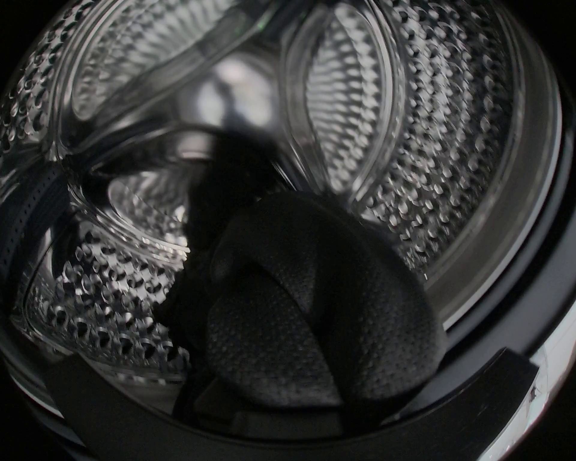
For this photo, is point <323, 182> or point <241, 95> closer to the camera?
Point <241, 95>.
What's the camera's distance to point <252, 190>?
19.5 cm.
What depth would a depth sensor at the camera report for point <282, 97>?
12.7 cm.
Depth of point <202, 116> from the viewer?
11.9 cm.
How far does the camera sit from point <292, 181>?
19.6 cm.
Distance from point <163, 156> to point <202, 116>?
6.2 cm.
